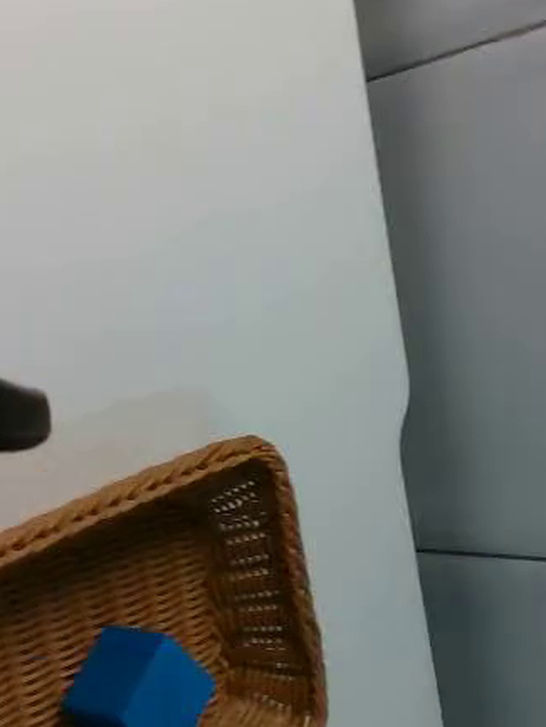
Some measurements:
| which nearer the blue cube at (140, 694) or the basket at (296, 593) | blue cube |
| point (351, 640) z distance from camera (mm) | 759 |
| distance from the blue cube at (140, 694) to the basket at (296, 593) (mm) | 132 |
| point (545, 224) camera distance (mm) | 799 |
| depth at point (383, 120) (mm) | 884 |
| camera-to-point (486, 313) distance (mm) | 843 |
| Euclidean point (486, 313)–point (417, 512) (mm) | 194 |
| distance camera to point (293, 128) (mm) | 747 |
